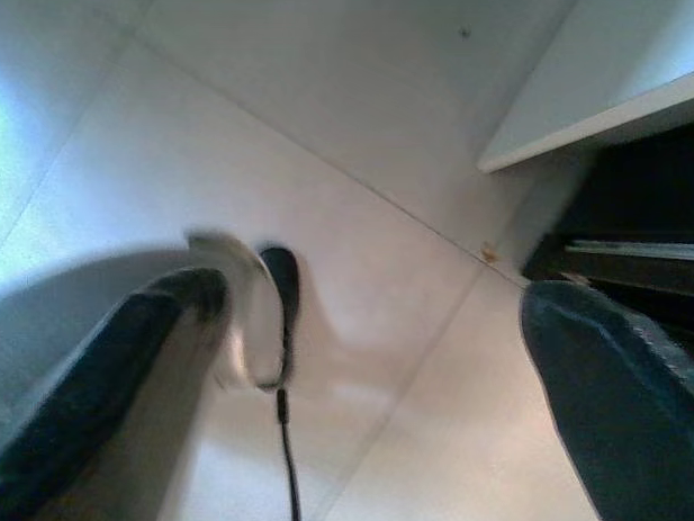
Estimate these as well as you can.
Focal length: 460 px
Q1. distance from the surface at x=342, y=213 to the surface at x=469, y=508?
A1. 0.464 m.

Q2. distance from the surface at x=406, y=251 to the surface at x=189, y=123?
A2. 0.337 m.

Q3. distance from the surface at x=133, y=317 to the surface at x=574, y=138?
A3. 0.419 m.

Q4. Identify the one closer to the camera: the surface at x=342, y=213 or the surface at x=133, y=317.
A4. The surface at x=133, y=317.

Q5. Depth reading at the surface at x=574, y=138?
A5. 0.399 m.

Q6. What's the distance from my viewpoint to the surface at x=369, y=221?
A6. 0.623 m.

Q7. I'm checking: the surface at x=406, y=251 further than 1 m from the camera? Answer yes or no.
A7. No.

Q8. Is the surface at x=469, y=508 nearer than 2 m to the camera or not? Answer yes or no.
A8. Yes.

